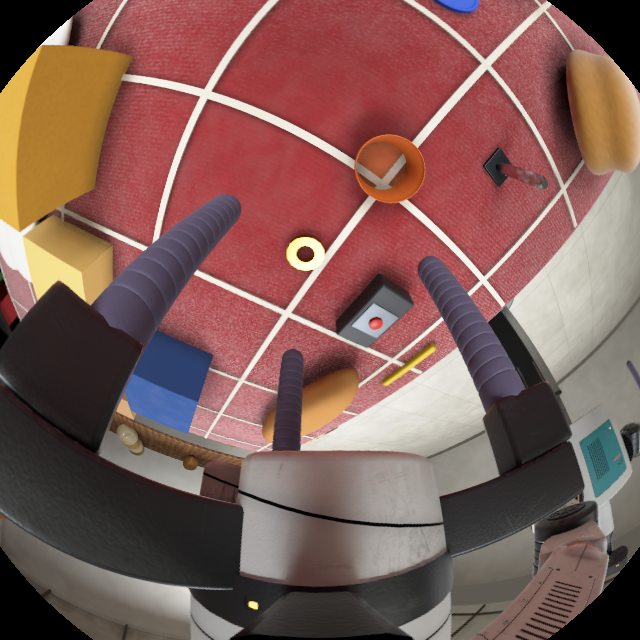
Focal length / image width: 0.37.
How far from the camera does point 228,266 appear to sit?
0.336 meters

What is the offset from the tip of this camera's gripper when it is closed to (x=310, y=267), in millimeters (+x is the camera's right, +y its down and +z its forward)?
(-12, -51, 189)

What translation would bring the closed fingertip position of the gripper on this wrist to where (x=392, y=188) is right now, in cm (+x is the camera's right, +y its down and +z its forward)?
(9.1, -14.0, 11.4)

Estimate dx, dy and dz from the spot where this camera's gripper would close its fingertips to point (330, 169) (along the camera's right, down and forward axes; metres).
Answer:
(0.014, -0.159, 0.107)

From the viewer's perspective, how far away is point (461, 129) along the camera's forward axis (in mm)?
192

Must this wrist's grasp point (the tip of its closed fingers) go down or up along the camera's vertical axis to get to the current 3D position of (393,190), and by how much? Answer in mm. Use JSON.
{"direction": "up", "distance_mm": 135}

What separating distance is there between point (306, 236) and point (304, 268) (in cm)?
4.8

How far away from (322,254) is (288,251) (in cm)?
4.7

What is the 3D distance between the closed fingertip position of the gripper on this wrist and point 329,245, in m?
0.196

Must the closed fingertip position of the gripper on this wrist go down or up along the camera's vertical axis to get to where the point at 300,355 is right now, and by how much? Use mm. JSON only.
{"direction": "down", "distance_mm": 49}

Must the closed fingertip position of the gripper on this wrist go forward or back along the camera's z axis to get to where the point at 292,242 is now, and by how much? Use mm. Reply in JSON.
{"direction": "forward", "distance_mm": 162}

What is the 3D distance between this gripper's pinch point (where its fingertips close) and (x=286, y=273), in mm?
219

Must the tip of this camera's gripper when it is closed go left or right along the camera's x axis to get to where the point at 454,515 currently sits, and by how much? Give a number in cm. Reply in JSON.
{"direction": "right", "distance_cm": 3.3}

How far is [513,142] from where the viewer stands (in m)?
0.185

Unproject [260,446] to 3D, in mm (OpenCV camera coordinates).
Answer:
(-258, 548, 902)

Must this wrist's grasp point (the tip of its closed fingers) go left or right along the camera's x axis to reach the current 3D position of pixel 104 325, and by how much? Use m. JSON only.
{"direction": "left", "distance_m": 0.039}

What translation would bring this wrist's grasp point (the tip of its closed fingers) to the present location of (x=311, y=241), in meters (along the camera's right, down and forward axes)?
(-0.010, -0.081, 0.162)

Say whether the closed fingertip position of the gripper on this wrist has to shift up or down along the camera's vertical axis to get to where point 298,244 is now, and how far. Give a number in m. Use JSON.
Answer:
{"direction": "up", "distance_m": 0.078}

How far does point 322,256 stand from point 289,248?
4.6 centimetres

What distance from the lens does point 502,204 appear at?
254 millimetres
